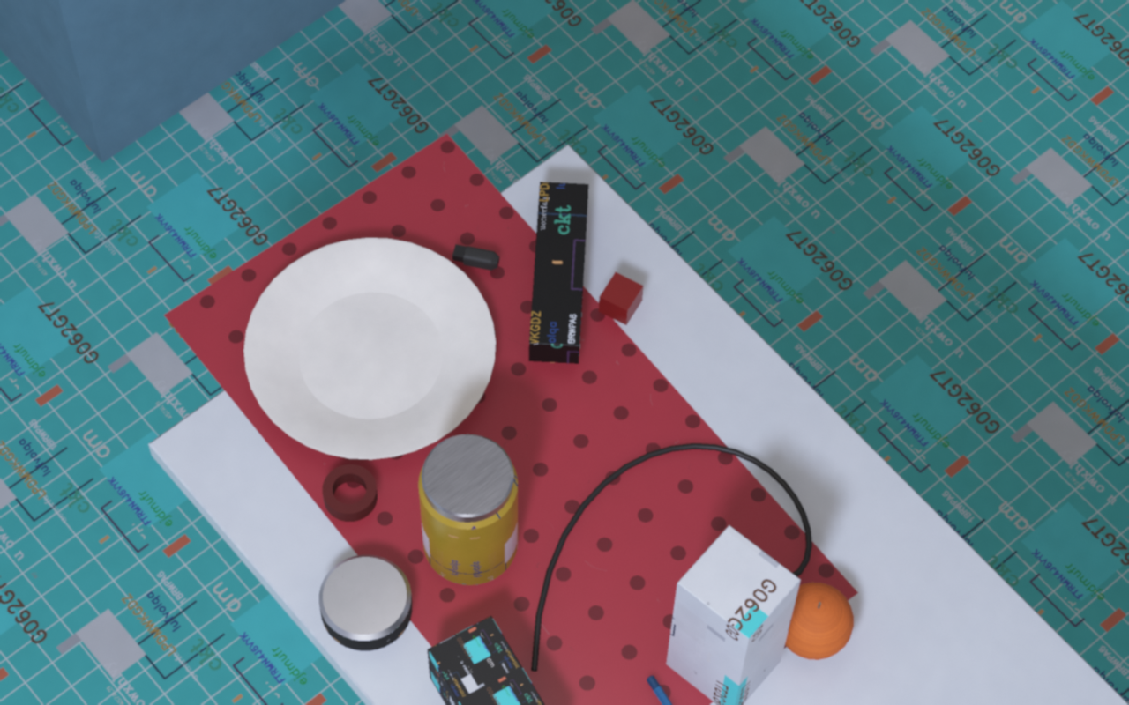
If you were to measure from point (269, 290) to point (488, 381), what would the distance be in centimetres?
23.7

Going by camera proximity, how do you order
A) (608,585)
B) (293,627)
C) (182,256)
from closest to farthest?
(608,585), (293,627), (182,256)

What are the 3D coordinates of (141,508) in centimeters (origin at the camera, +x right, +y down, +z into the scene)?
(-55.5, 20.6, 340.5)

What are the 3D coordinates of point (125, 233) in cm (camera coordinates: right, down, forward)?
(-60.9, -16.5, 360.0)

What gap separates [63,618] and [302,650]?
1.023ft

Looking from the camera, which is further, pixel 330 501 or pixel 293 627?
pixel 293 627

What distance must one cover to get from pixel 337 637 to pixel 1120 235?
1.64 m

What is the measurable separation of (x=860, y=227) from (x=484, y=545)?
141.5 cm

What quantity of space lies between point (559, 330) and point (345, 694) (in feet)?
3.11

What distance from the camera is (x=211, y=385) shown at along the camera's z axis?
3491mm

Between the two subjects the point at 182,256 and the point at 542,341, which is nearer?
the point at 542,341

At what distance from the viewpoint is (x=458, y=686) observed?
7.539 feet

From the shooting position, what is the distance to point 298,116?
145.43 inches

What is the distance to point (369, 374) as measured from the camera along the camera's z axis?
251.8cm

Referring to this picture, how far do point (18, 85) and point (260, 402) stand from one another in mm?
1392

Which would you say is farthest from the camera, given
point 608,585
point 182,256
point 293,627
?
point 182,256

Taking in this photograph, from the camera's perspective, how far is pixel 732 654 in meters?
2.25

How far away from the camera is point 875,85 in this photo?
3.73 m

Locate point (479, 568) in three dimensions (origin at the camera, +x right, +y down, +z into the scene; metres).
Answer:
(-0.078, 0.199, 2.383)

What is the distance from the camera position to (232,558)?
3.37m

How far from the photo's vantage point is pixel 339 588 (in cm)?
238.0

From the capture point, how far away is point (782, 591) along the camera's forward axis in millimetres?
2212

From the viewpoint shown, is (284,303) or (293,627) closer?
(284,303)
